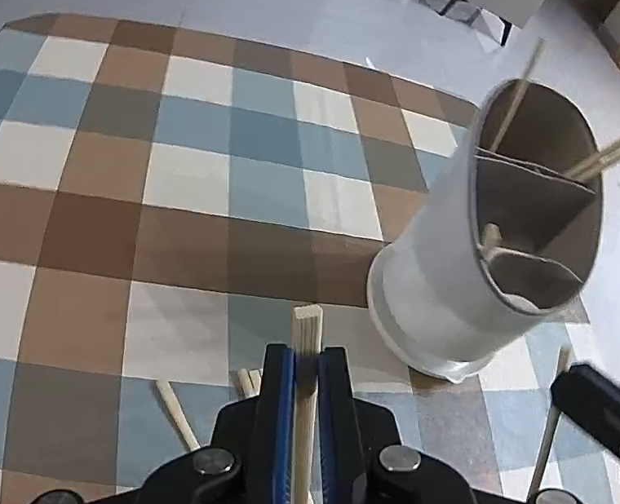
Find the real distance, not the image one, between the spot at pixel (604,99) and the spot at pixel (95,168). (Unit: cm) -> around 232.9cm
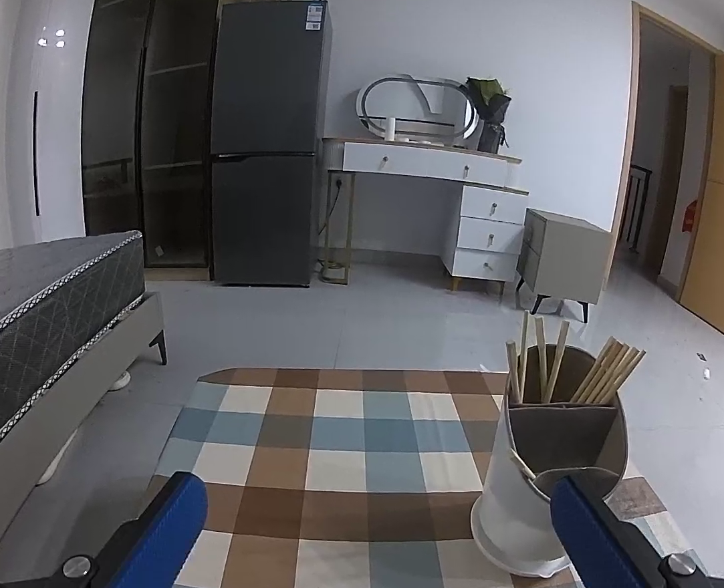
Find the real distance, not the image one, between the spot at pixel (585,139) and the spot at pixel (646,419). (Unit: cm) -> around 174.5cm
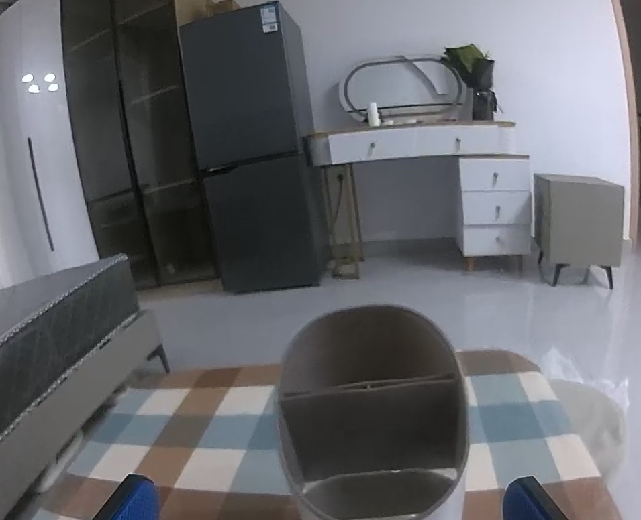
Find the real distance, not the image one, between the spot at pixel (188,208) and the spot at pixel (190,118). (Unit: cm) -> around 47.0cm
